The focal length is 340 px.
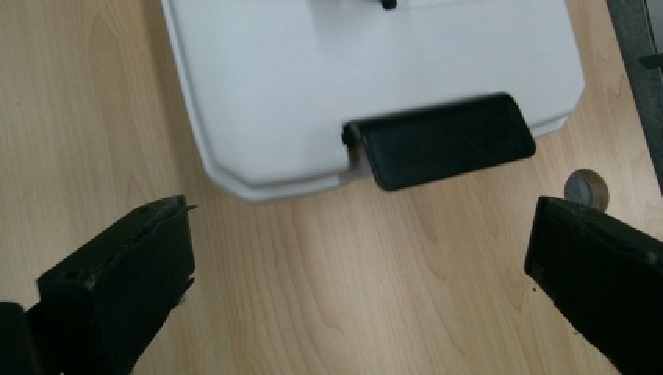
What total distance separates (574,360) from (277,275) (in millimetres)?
277

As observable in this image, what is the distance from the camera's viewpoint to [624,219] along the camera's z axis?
32.6 cm

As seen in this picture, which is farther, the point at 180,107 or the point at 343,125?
the point at 180,107

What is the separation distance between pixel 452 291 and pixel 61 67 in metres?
0.353

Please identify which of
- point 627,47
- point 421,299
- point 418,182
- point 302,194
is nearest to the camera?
point 418,182

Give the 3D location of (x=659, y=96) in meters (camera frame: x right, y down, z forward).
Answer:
(1.123, -0.312, 1.158)

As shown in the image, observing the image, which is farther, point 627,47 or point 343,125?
point 627,47

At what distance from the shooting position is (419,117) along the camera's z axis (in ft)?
0.419

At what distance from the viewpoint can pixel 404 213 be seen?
0.287 meters

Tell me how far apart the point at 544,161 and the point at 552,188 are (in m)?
0.026

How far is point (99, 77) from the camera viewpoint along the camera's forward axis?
0.254 m

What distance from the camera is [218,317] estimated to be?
0.831ft

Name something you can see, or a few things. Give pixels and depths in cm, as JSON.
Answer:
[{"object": "small round disc", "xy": [585, 188], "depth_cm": 32.5}]

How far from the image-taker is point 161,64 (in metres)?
0.263

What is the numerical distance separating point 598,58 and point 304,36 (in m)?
0.350

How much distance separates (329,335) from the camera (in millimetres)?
267

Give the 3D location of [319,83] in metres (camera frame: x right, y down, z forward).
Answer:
(-0.004, -0.041, 0.135)

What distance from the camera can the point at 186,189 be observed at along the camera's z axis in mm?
258
